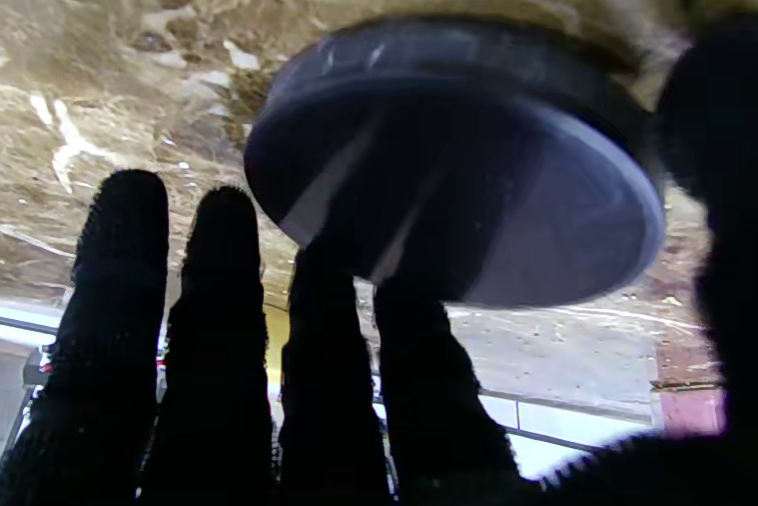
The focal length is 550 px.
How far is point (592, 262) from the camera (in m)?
0.116
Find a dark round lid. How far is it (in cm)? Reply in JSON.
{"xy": [449, 153], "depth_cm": 10.2}
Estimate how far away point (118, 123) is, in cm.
14.9
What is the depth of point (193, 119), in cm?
14.1
